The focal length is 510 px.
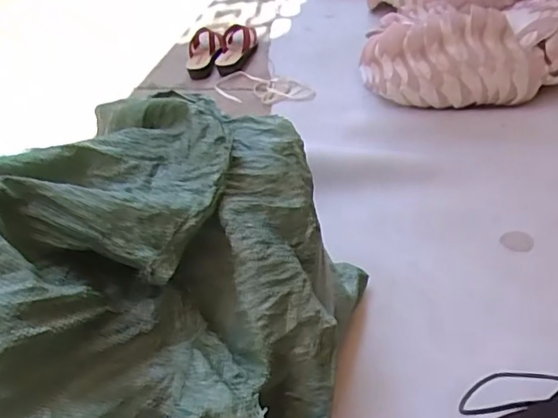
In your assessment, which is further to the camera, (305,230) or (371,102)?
(371,102)

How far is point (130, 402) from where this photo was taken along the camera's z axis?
0.437 metres

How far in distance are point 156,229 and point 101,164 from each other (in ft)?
0.311

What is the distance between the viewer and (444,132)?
1.097 metres

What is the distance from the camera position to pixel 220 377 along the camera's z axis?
18.34 inches

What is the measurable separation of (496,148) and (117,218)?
81.9 cm

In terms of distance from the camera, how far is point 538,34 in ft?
3.578

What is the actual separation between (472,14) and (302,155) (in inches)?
28.01

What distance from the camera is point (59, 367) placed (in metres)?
0.384

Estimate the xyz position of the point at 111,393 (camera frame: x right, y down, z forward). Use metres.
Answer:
(-0.140, 0.155, 0.430)

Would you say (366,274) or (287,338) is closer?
(287,338)

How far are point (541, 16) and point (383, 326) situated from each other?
80.5cm

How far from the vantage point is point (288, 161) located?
1.833 ft

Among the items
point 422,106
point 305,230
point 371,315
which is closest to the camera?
point 305,230

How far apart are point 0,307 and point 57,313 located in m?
0.048

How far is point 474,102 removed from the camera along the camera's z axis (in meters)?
1.122

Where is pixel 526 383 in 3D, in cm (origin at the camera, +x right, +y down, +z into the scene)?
(29.1, 20.6, 60.3)

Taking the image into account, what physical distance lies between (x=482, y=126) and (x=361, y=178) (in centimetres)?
31.3

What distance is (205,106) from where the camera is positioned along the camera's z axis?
0.680 m

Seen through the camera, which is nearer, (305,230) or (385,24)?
(305,230)

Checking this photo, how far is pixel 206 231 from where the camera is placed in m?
0.553

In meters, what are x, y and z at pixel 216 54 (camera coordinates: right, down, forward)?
(-0.181, -0.447, 1.477)

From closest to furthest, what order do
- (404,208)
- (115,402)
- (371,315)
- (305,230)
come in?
(115,402), (305,230), (371,315), (404,208)
